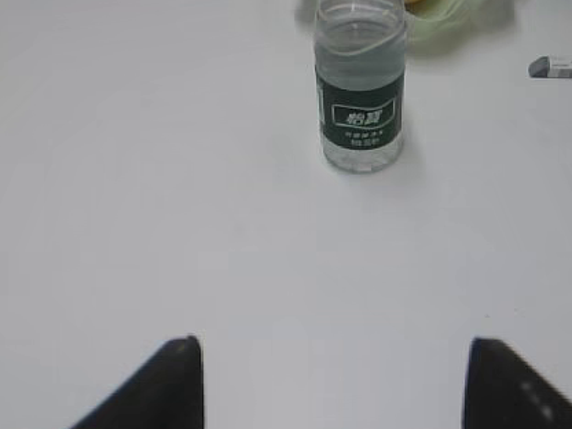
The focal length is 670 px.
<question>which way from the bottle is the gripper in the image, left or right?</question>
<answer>Left.</answer>
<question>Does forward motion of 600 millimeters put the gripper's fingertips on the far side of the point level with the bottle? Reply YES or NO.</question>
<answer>YES.</answer>
